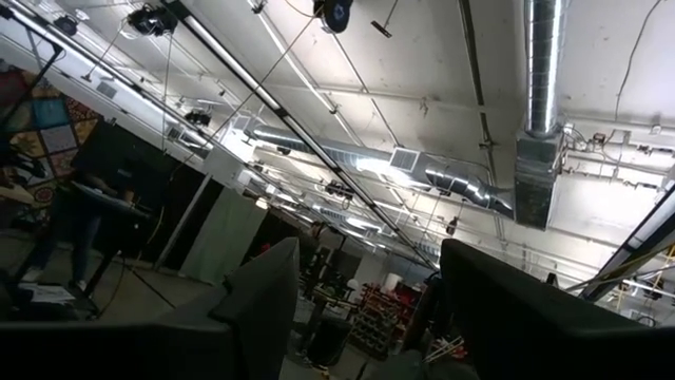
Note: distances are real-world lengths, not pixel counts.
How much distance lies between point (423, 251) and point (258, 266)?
211.88 inches

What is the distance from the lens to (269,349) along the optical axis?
0.249ft

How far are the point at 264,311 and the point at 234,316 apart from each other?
13 millimetres

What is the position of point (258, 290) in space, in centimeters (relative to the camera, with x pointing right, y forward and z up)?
(-1.7, 7.1, -2.0)

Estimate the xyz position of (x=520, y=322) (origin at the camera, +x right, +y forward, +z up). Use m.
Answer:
(0.035, 0.067, -0.025)

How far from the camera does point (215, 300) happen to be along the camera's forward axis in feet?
0.218

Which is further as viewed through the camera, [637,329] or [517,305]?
[517,305]

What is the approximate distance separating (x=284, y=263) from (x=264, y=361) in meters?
0.023

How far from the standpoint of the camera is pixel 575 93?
7.976 ft

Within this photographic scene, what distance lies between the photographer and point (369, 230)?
5234 millimetres

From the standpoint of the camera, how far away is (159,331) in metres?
0.039

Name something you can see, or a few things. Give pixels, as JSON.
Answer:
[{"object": "silver duct", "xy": [540, 95]}, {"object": "white ceiling", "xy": [423, 63]}]

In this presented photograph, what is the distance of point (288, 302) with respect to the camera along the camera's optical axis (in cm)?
8.9

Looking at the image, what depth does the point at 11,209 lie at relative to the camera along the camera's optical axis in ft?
7.112

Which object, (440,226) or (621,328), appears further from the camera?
(440,226)

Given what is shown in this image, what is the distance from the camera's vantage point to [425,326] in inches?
48.81

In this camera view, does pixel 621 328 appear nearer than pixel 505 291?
Yes

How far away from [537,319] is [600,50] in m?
2.695
